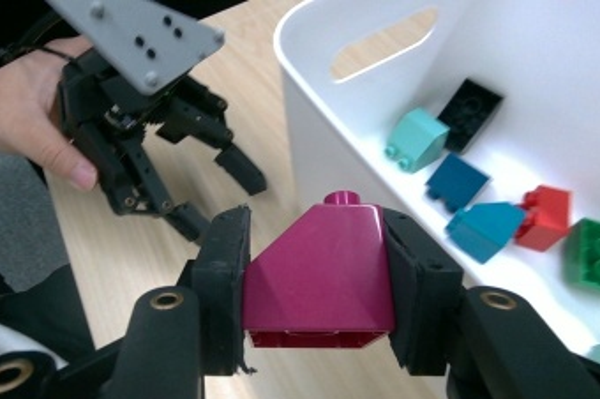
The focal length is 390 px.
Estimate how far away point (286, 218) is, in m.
0.30
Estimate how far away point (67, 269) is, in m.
0.39
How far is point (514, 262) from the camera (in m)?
0.26
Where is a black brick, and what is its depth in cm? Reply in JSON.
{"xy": [472, 108], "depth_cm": 29.0}
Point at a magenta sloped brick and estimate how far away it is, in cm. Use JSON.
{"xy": [322, 272], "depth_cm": 8.6}
